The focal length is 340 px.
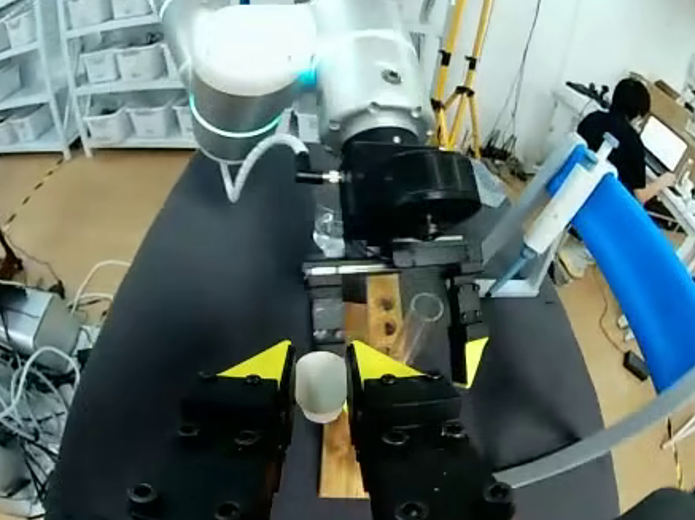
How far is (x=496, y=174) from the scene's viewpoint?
7.639 ft

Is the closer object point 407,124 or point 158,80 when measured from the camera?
point 407,124

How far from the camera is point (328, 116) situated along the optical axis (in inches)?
9.24

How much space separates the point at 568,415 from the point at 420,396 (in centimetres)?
41.6

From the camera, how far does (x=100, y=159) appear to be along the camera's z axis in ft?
5.999

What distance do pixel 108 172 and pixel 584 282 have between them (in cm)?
306.2

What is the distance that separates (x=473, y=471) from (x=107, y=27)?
2282 mm

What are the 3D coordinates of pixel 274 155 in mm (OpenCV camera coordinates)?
(-155, -222, 676)

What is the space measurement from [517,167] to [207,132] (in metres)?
2.679

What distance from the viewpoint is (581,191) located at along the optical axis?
0.263 m

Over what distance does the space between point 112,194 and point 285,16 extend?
1.942 m

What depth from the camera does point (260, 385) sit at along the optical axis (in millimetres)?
101

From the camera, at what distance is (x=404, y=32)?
0.252m

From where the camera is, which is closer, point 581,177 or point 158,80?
point 581,177

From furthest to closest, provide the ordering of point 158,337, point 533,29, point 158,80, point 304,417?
point 533,29
point 158,80
point 158,337
point 304,417

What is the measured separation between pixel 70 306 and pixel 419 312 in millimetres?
1541

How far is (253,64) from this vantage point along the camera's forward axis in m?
0.221

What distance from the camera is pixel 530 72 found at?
80.20 inches

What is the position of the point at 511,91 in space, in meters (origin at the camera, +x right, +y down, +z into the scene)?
(1.311, -1.265, 2.154)

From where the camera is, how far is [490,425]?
1.128ft

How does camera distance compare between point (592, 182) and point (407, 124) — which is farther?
point (592, 182)

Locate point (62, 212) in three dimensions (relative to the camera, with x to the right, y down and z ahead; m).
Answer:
(-1.685, -0.232, 1.450)

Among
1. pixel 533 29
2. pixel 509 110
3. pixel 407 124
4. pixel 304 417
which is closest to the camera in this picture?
pixel 407 124
